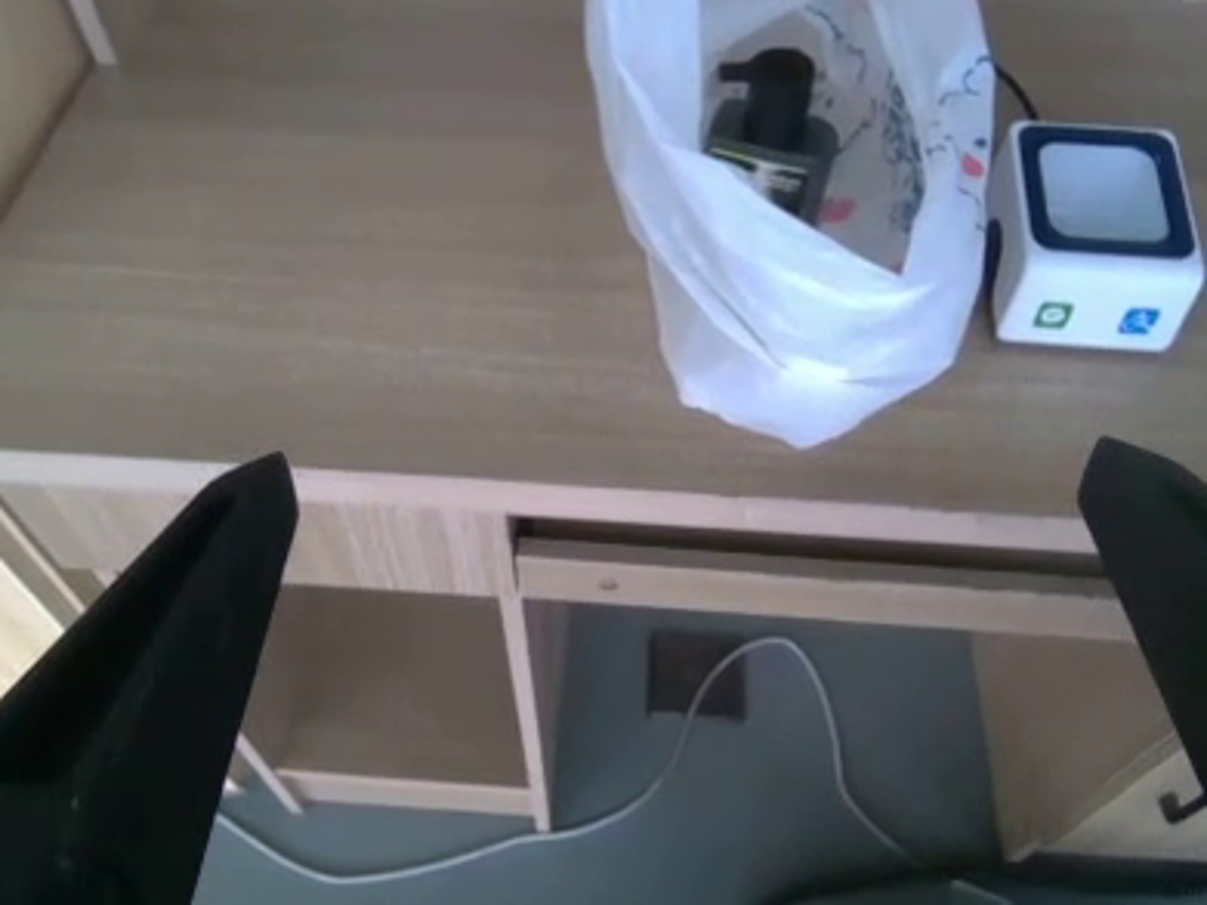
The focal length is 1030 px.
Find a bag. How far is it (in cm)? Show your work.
Location: (813, 332)
Opposite edges: (622, 199), (983, 199)
Apparent span = 983 - 622 = 361 px
Physical span ≈ 15.0 cm
Depth = focal length * physical span / apparent span = 1030 * 15.0 / 361 = 42.8 cm
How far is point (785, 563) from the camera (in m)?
0.56
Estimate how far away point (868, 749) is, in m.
1.09
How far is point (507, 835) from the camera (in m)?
1.04
